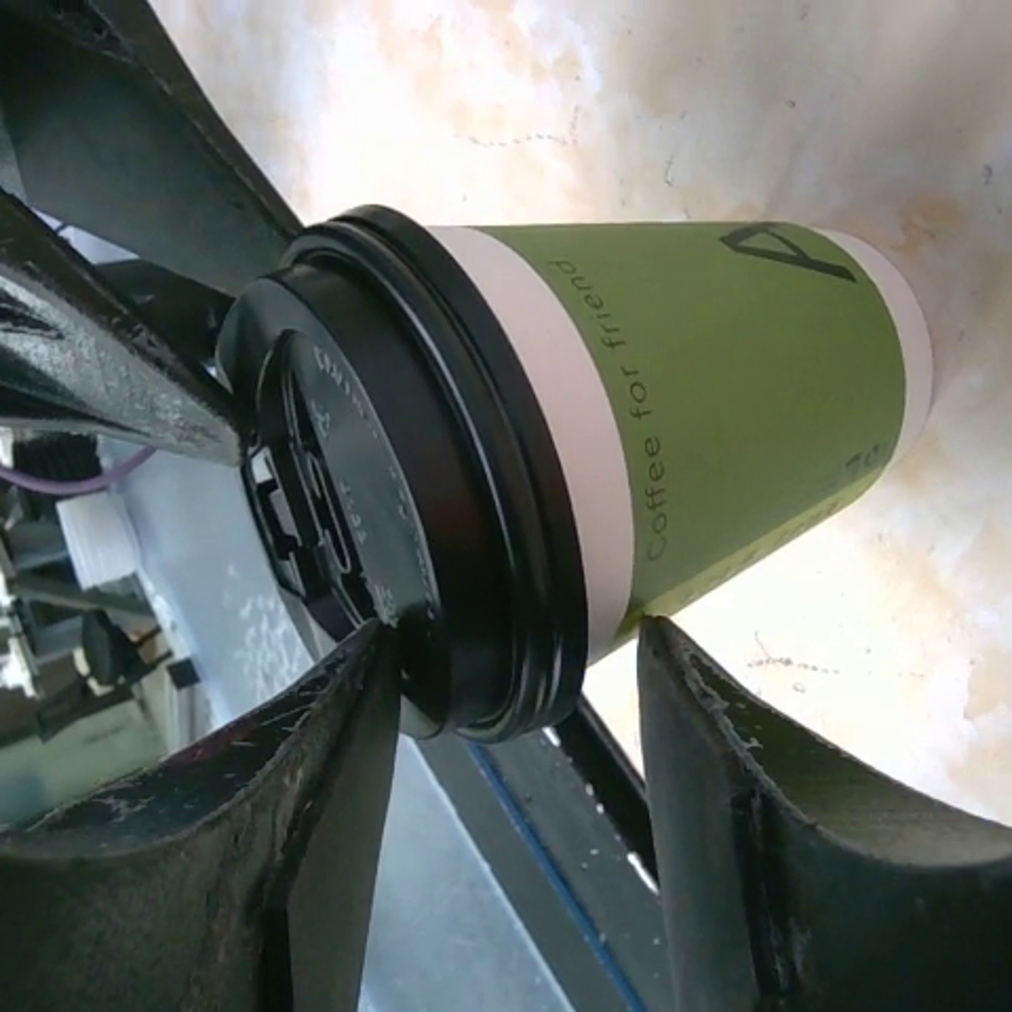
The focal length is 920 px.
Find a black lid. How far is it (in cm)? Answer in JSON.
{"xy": [403, 473], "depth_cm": 11.7}
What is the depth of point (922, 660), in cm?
21.2
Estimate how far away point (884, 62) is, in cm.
17.8
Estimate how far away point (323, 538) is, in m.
0.15
